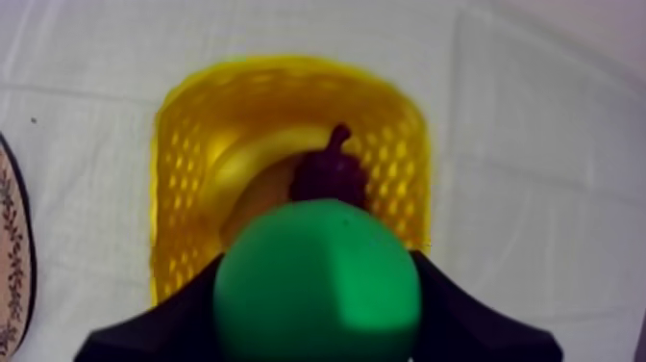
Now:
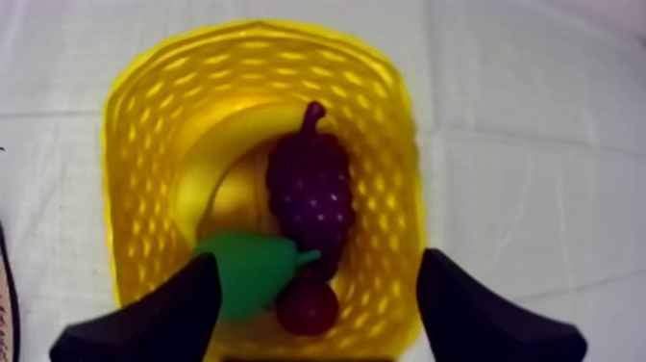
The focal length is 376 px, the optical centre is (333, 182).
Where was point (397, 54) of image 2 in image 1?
[422, 83]
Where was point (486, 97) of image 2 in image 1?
[498, 133]
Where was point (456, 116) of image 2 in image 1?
[467, 147]
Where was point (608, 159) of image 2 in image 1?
[603, 203]
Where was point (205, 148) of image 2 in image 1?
[237, 152]
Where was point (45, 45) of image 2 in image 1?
[88, 26]
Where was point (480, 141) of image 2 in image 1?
[485, 173]
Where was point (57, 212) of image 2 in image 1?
[86, 189]
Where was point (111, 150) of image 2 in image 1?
[159, 154]
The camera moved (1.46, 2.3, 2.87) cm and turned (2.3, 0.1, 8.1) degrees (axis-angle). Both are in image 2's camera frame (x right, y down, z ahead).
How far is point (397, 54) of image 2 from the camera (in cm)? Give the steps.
Same point in image 1: (422, 83)
Lens distortion: too large to triangulate
Depth by eye ≈ 32.6 cm
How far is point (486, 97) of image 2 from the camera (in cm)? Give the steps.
Same point in image 1: (498, 133)
Lens distortion: too large to triangulate
Depth by eye ≈ 34.5 cm
